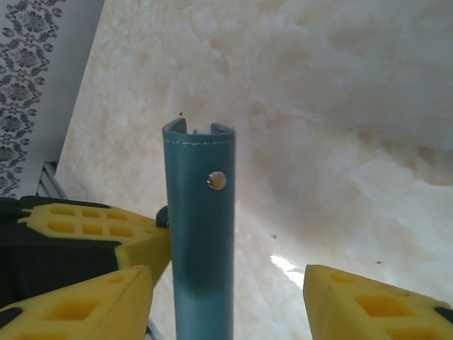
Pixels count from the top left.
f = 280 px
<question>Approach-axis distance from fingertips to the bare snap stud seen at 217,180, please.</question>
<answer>0.7 in</answer>
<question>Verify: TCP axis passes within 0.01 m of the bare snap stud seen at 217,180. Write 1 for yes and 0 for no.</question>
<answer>0</answer>
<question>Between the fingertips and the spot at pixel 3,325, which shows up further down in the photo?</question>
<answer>the spot at pixel 3,325</answer>
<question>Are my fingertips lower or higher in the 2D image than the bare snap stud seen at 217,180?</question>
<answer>lower</answer>
